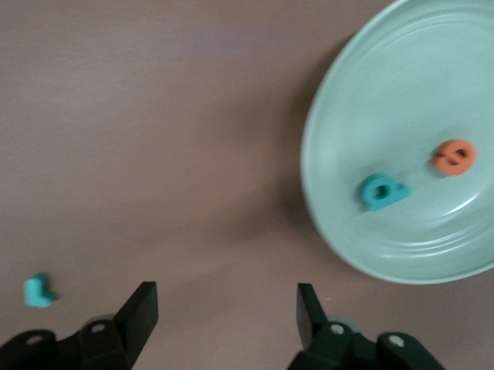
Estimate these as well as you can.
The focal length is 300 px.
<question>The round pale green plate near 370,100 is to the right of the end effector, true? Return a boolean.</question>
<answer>true</answer>
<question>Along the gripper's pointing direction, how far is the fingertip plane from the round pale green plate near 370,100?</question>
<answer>44 mm</answer>
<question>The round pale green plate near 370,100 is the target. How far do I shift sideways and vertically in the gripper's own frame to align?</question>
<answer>right 91 mm; up 112 mm</answer>
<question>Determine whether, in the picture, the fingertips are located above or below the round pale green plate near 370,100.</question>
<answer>below</answer>
